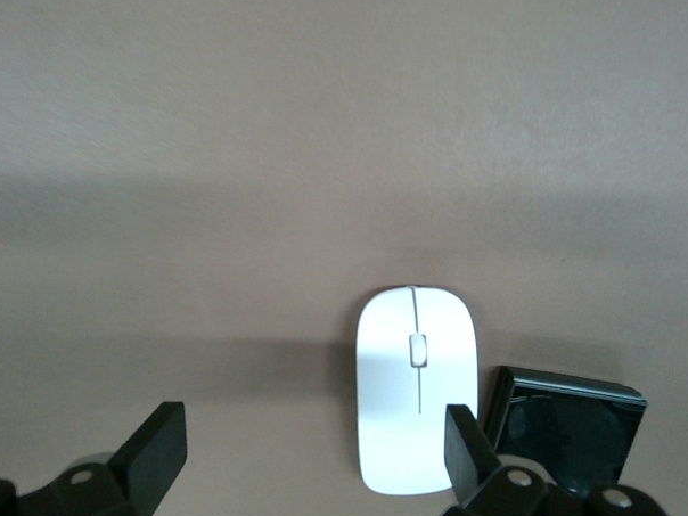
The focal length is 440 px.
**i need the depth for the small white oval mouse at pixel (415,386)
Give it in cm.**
20.2 cm

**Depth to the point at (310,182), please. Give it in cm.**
20.5 cm

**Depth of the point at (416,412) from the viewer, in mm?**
204 mm

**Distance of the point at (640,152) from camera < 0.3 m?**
Yes

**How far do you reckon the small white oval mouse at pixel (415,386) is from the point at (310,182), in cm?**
10.6 cm

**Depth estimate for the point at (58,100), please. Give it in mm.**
194 mm

